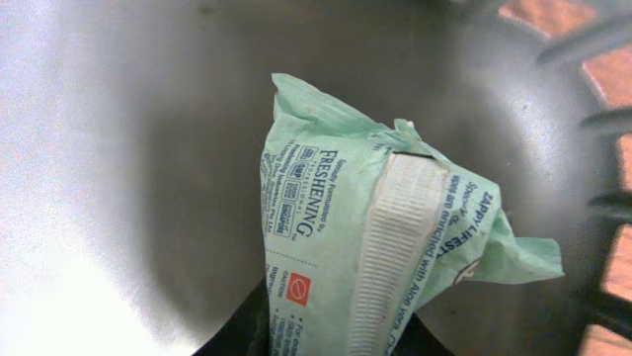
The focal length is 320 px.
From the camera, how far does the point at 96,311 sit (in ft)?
0.318

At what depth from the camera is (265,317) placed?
72mm

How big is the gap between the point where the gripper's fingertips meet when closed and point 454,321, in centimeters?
5.3

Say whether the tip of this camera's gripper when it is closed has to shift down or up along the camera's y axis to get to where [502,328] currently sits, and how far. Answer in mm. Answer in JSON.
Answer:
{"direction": "down", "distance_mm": 18}

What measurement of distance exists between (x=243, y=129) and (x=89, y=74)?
0.047m

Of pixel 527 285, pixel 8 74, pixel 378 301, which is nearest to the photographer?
pixel 378 301

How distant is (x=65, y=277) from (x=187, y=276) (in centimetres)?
3.5

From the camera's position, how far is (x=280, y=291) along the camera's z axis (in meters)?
0.068

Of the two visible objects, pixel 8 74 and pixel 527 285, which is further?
pixel 527 285

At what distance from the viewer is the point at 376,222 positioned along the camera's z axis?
0.202ft

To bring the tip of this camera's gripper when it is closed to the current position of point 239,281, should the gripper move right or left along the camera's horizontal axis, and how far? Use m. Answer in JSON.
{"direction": "left", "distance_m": 0.024}

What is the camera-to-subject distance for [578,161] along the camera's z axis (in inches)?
4.07

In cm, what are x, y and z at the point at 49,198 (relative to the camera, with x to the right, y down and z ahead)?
(-7.9, 0.6, 9.4)

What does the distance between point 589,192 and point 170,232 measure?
134 millimetres

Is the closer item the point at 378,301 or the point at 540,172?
the point at 378,301

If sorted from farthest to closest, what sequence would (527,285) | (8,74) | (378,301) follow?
(527,285) → (8,74) → (378,301)

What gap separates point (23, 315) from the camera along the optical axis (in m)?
0.094

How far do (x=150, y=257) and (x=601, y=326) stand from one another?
0.138 metres

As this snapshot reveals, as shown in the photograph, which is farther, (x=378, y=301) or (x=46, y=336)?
(x=46, y=336)

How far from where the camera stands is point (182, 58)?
0.096m

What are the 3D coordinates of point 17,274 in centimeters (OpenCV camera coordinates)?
(-8.9, 2.8, 9.4)

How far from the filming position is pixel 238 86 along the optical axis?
0.099m

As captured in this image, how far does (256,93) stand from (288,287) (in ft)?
0.198

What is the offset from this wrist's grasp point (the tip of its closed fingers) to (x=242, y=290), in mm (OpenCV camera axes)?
(-23, 2, 7)

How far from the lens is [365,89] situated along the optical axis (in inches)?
4.07

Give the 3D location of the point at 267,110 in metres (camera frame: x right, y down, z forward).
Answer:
(-0.016, -0.021, 0.100)

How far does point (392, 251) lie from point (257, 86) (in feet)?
0.216
